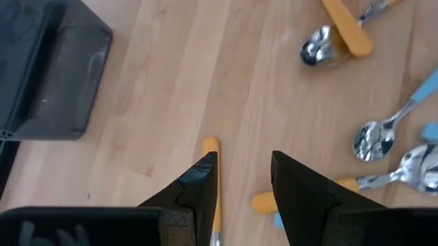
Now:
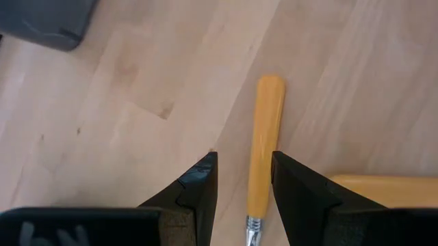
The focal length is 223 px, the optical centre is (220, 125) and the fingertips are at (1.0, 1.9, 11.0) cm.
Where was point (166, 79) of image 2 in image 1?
[147, 149]
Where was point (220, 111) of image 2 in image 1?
[183, 165]
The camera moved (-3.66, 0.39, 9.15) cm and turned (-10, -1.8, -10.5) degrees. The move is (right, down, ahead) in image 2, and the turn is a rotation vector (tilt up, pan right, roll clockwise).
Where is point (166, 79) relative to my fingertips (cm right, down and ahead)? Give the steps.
Same point in image 1: (147, 149)
Lens distortion: small
Without the rotation = (147, 149) rotated by (10, 1.8, 10.5) degrees = (155, 97)
Parallax in y = 97 - 79 = 18 px
Pixels from centre = 97 - 125 = -28 px
Depth = (focal length · move down - pixels from centre · move ahead) / parallax = (223 · 0.39 - (-28) · 9.15) / 18 = (86.97 - (-256.2)) / 18 = 343.17 / 18 = 19.1 cm
Right of the camera = (x - centre x) · depth / focal length = (166 - 220) · 19.1 / 223 = -4.6 cm
Down from the camera = (y - centre y) · depth / focal length = (79 - 125) · 19.1 / 223 = -3.9 cm
Offset = (right, down, depth) - fingertips = (-4.6, -3.9, 19.1) - (1.0, 1.9, 11.0) = (-5.6, -5.8, 8.1) cm
Would closing now pinch that exact spot? no
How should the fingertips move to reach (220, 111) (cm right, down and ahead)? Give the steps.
Same point in image 1: (183, 165)
Lens distortion: small
Without the rotation = (183, 165) rotated by (10, 1.8, 10.5) degrees = (188, 119)
Parallax in x = 188 - 220 = -32 px
Pixels from centre = 188 - 220 = -32 px
Depth = (focal length · move right - pixels from centre · move ahead) / parallax = (223 · (-3.66) - (-32) · 9.15) / (-32) = (-816.18 - (-292.8)) / (-32) = -523.38 / (-32) = 16.4 cm
Right of the camera = (x - centre x) · depth / focal length = (220 - 220) · 16.4 / 223 = 0.0 cm
Down from the camera = (y - centre y) · depth / focal length = (111 - 125) · 16.4 / 223 = -1.0 cm
Offset = (right, down, depth) - fingertips = (0.0, -1.0, 16.4) - (1.0, 1.9, 11.0) = (-1.0, -2.9, 5.4) cm
Would closing now pinch that exact spot? no
